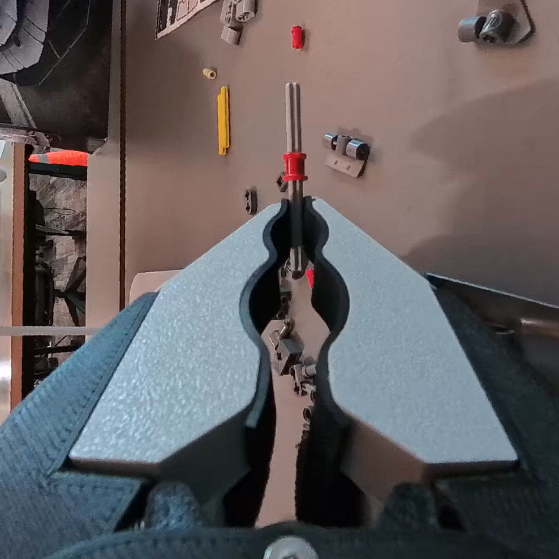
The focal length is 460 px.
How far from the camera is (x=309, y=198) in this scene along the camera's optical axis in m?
0.134

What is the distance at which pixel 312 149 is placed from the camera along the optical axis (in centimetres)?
22.0

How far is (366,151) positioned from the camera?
0.186m

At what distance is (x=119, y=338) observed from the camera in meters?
0.085

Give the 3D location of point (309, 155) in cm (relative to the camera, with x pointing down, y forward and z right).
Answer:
(-6.3, 22.1, 1.6)

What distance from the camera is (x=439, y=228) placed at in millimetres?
160

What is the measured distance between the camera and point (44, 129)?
49.9 cm

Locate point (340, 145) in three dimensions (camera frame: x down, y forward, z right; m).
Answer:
(-0.059, 0.193, 0.027)

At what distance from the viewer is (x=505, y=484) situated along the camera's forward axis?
0.062 m

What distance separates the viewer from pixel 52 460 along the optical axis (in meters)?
0.067

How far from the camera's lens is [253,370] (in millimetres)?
79

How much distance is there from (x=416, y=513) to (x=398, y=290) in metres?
0.046

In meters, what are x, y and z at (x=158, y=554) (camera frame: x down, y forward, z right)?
(0.030, 0.053, -0.013)
